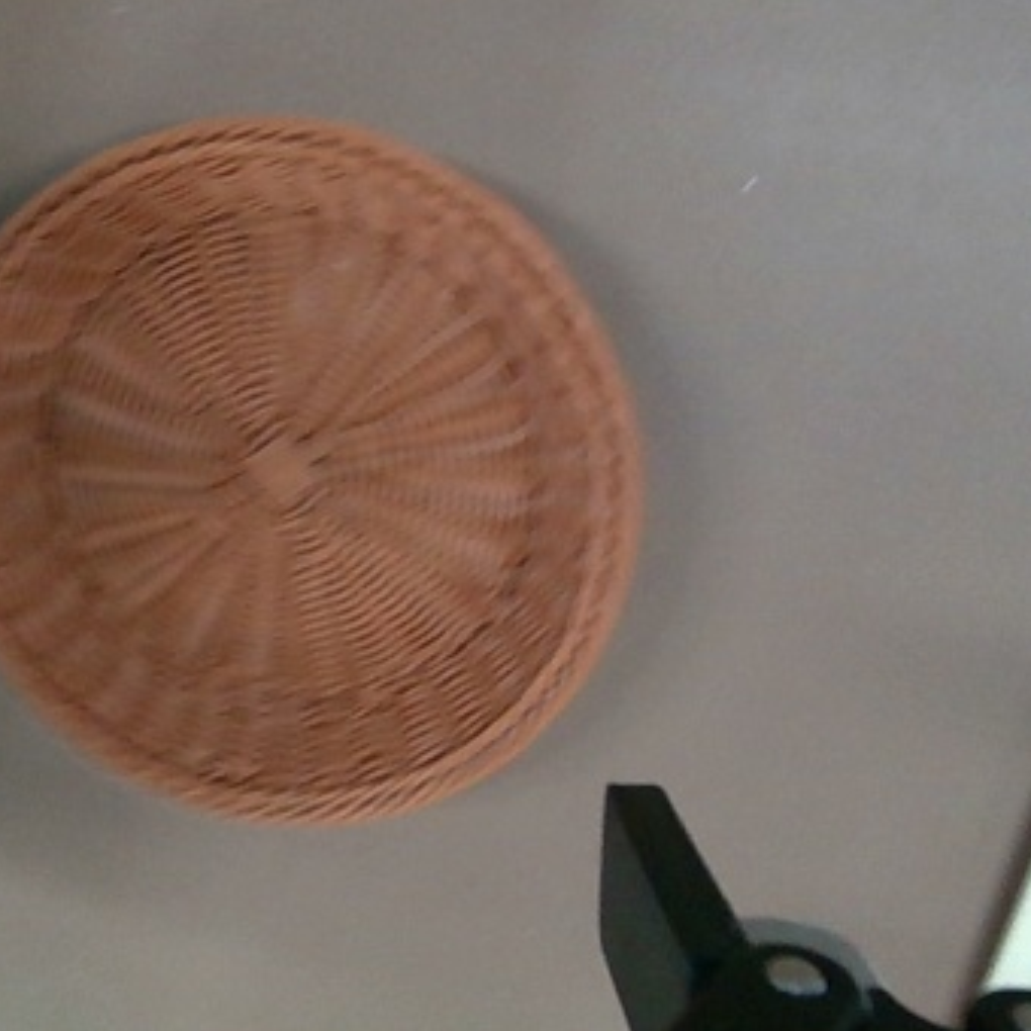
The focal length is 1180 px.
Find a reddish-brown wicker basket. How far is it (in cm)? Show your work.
Pixel: (277, 465)
Endpoints: (282, 119), (282, 823)
Span in pixels = 823 - 119 = 704 px
Real span ≈ 29.0 cm
Distance = focal length × real span / span in pixels = 1180 × 29.0 / 704 = 48.6 cm
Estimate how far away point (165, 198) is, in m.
0.47
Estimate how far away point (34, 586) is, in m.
0.52
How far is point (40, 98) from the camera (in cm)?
50.2
